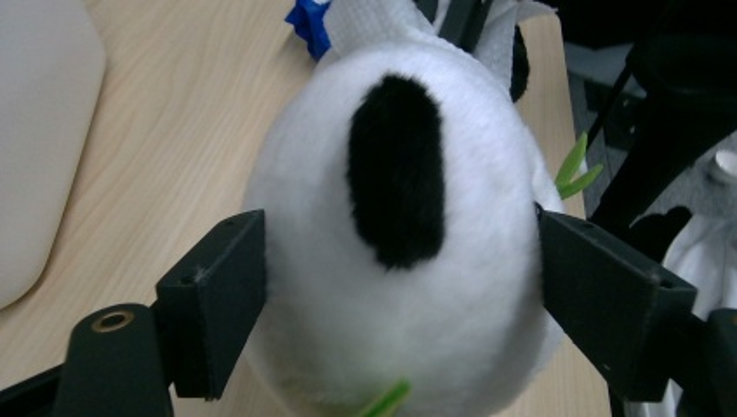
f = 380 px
From the camera's point of view, is the spot at pixel <376, 162> more than 10 centimetres away?
Answer: no
Less than 200 centimetres between the lens and the spot at pixel <630, 134>?
Answer: yes
Which of the spot at pixel <529, 101> or the spot at pixel <388, 61> is the shorter distance from the camera?
Answer: Pretty sure it's the spot at pixel <388, 61>.
